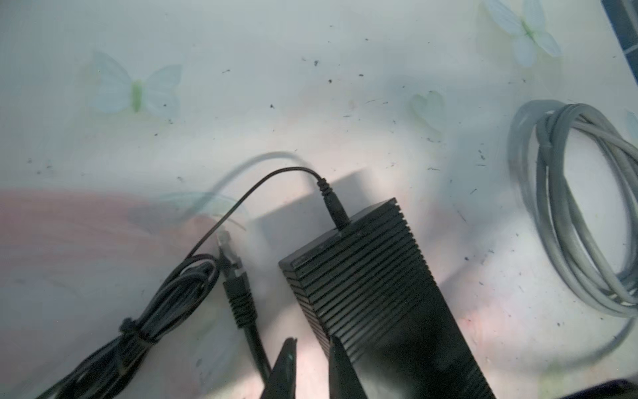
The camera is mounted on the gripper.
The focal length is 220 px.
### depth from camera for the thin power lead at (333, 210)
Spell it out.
Thirteen centimetres.

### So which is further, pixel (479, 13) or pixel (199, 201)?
Pixel (479, 13).

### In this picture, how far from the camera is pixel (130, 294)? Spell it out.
Ten centimetres.

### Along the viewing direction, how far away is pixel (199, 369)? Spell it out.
Ten centimetres.

